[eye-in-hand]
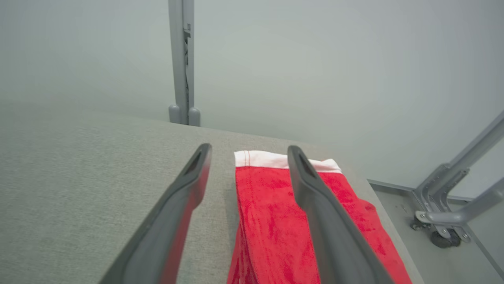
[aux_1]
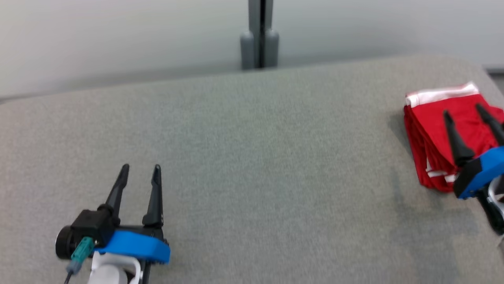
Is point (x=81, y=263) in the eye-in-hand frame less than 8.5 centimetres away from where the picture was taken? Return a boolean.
False

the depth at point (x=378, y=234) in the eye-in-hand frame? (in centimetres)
About 23.9 centimetres.

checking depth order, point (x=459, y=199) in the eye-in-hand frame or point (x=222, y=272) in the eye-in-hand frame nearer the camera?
Point (x=222, y=272) in the eye-in-hand frame.

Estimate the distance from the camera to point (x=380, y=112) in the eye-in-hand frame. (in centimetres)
About 63.5 centimetres.

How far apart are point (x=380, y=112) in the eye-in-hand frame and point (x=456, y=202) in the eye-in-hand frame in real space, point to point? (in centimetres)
About 62.9 centimetres.

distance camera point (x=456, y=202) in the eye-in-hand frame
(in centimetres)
About 80.5 centimetres.

